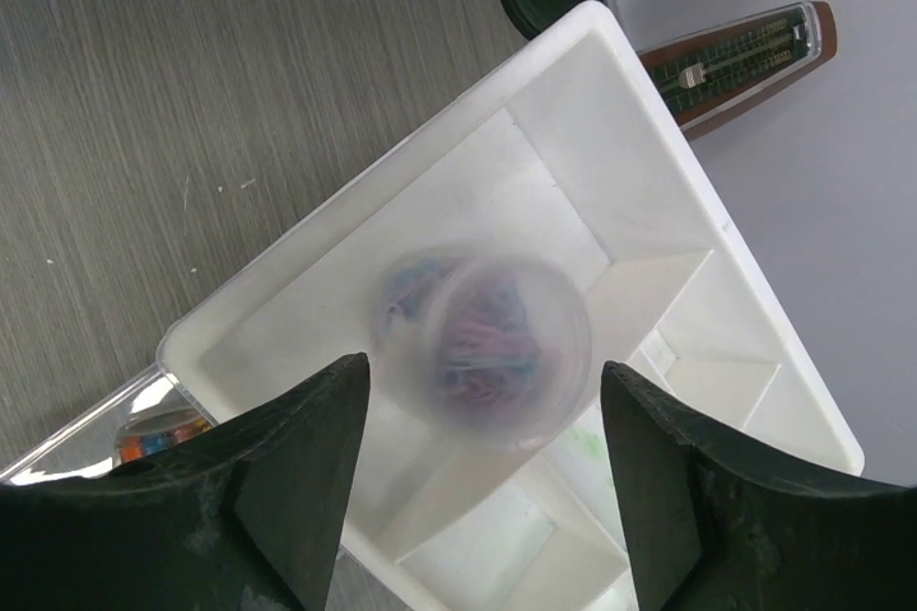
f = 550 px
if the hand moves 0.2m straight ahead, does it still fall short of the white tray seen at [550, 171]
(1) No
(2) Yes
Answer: 1
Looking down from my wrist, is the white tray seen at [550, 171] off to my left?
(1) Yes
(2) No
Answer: 2
